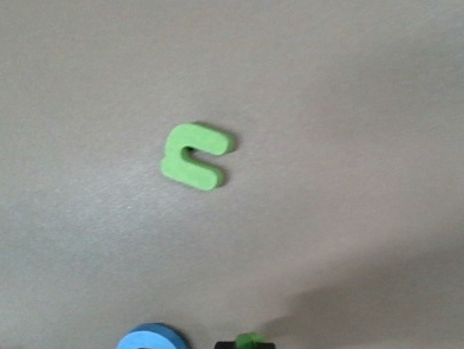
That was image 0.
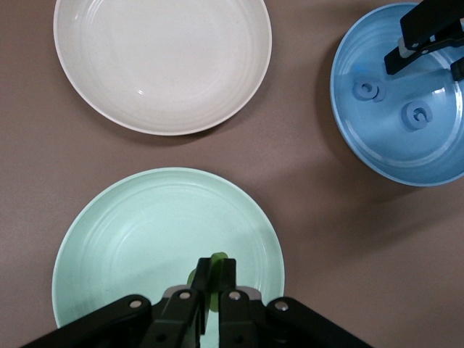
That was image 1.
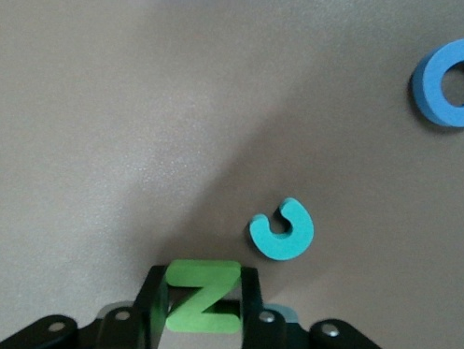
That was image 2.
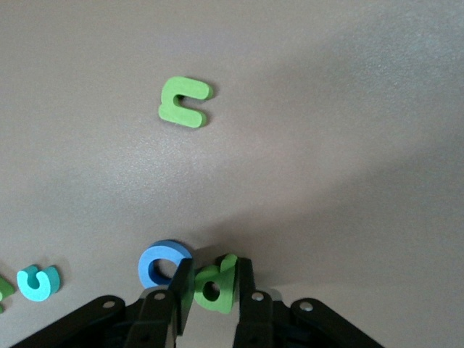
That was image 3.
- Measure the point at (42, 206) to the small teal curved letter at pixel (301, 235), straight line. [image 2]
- 11.0 cm
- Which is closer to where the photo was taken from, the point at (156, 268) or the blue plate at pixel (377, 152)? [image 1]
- The point at (156, 268)
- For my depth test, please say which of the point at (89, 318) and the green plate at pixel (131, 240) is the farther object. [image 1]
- The green plate at pixel (131, 240)
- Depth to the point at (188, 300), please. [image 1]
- 11.8 cm
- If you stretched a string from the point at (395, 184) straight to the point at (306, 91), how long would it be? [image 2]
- 5.3 cm
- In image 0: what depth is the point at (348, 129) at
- 17.0 cm
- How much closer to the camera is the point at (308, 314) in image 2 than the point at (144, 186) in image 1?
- 9.5 cm
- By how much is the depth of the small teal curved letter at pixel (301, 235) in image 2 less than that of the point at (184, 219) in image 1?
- 12.3 cm
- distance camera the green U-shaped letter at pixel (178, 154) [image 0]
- 18.1 cm
